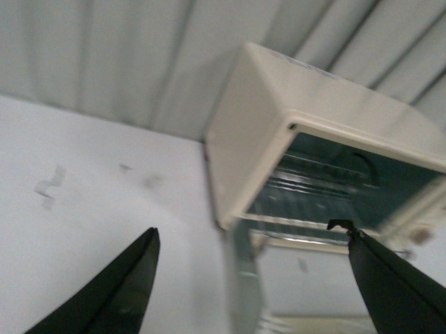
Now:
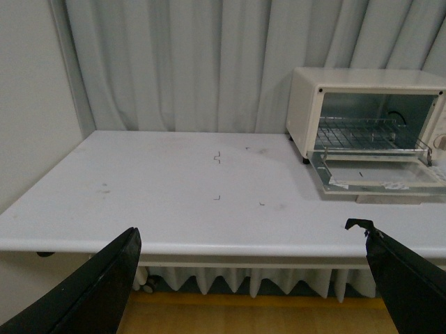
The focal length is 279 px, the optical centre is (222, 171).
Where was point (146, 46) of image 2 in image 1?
out of view
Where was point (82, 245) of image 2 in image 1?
out of view
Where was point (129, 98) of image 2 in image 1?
out of view
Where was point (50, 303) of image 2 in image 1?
on the gripper
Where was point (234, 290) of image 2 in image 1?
hidden
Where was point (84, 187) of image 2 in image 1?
out of view
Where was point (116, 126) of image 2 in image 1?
out of view
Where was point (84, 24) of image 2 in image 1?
out of view
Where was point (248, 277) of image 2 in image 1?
hidden
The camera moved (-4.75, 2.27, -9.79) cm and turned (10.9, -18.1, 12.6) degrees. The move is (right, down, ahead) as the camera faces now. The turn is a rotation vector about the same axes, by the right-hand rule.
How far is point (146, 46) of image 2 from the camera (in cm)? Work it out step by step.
Match in image 1: out of view, so can't triangulate
Depth by eye ~ 70.8 cm
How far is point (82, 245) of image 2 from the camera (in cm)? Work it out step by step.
Match in image 1: out of view, so can't triangulate
Depth by eye ~ 44.3 cm
